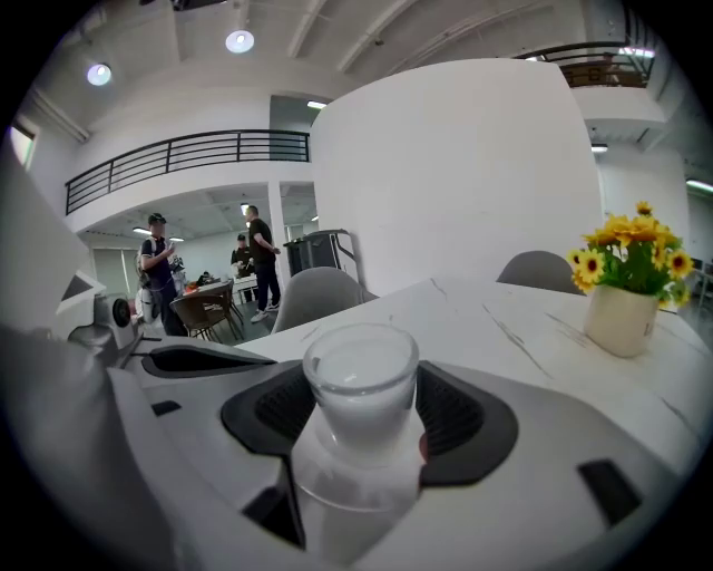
Depth of point (203, 257) from the viewer, in m? Return JSON.
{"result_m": 4.90}
What is the true 3D distance from point (301, 278) to point (490, 308), in m? Return JSON.
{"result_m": 0.60}
Could you estimate how far point (363, 243) is from the camera, in m? Return JSON.
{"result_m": 2.40}
What's the z-distance of point (451, 259) from the camera, in m? Return JSON.
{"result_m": 1.36}
In three-dimensional space, how far apart are point (203, 257) and point (363, 243), in m? Return JSON.
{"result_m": 6.38}
Tell me whether point (378, 221) is closer to the camera than point (490, 308). Return JSON.
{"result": false}
